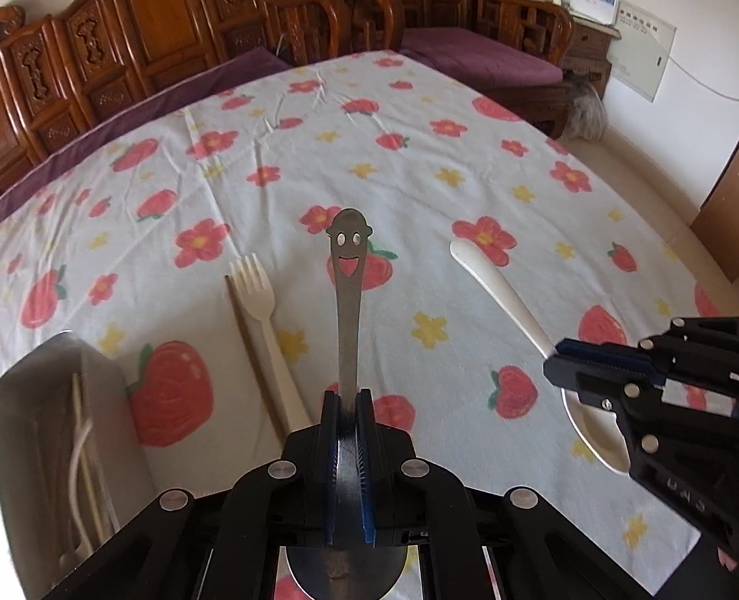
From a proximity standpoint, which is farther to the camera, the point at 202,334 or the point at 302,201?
the point at 302,201

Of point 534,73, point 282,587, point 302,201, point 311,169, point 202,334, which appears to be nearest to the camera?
point 282,587

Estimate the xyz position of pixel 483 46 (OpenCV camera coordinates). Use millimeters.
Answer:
(381, -818, 869)

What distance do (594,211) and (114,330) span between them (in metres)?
0.468

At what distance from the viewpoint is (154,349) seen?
0.737ft

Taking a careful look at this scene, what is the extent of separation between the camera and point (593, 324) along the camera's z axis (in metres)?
0.232

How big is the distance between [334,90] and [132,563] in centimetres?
53.7

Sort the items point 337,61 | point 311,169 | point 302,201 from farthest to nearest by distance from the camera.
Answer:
point 337,61
point 311,169
point 302,201

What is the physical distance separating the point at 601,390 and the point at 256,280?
0.234 meters

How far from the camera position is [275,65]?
0.793 meters

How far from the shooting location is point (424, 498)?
0.230 feet

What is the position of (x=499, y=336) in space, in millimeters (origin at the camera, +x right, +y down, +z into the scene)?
(90, 24, 229)

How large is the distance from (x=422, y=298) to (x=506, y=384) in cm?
8.4

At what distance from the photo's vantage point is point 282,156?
347 millimetres

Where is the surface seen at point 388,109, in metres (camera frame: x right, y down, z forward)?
(0.028, -0.246, 0.404)

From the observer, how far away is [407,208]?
0.296 meters

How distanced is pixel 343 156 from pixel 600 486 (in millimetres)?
366

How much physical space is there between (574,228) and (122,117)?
112.6cm

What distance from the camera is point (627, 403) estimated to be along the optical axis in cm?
10.6

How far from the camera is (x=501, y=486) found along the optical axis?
17.5cm

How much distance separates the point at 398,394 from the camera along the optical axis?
0.208 m

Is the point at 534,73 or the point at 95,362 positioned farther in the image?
the point at 534,73
